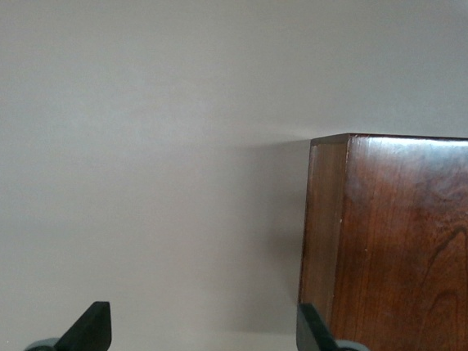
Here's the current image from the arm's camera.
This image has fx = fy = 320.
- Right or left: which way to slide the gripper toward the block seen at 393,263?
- right
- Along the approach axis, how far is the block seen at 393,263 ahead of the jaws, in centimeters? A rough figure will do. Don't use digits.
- twenty-five centimetres
